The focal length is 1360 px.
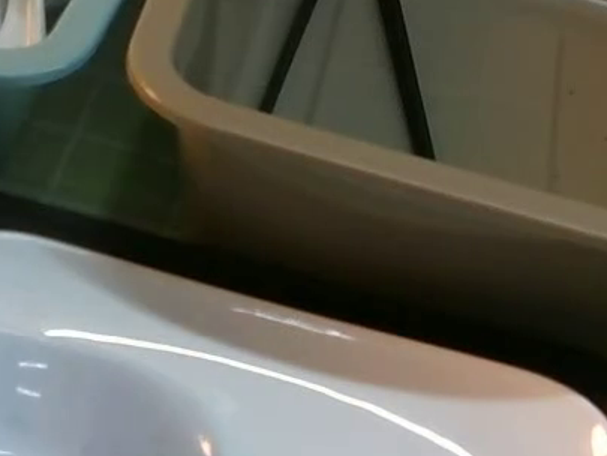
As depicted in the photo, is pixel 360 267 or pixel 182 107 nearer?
pixel 182 107

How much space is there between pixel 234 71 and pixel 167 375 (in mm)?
162

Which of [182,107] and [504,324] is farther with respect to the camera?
[504,324]

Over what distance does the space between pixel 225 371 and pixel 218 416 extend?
19 mm

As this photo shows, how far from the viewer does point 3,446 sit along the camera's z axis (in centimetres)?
41.8

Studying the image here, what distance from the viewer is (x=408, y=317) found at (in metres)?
0.487

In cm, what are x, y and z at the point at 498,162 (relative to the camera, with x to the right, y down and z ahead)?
(7.9, -2.7, 57.8)

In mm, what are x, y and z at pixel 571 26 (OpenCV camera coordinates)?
(123, -94, 661)

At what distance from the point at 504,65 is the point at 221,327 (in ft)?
0.753

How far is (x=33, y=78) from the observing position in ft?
1.369

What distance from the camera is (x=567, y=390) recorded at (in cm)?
46.1

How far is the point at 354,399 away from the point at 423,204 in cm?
7.5

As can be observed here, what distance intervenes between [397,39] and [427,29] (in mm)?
26

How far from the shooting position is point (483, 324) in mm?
490

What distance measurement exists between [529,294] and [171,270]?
12.1 centimetres

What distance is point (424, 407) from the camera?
0.462 m

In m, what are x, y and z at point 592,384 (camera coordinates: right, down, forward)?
(0.097, 0.053, 0.480)

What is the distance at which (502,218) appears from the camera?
1.389ft

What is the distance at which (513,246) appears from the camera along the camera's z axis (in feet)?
1.456

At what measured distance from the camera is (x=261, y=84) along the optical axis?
1.893 ft
